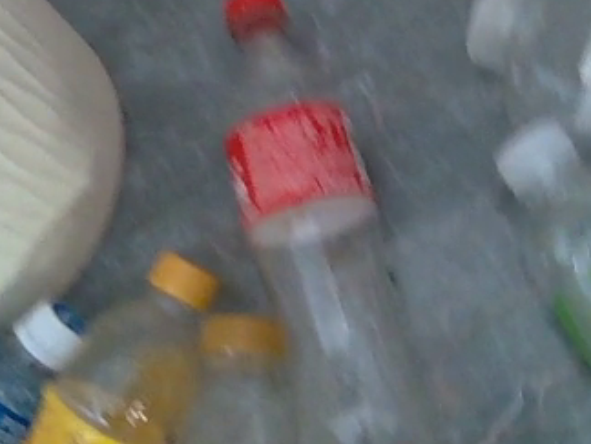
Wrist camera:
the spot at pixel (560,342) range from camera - 31.9 cm
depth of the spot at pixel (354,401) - 30.3 cm
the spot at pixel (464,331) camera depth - 33.2 cm
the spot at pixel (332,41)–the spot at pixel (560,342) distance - 19.5 cm
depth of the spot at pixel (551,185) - 30.1 cm
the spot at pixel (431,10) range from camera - 37.7 cm
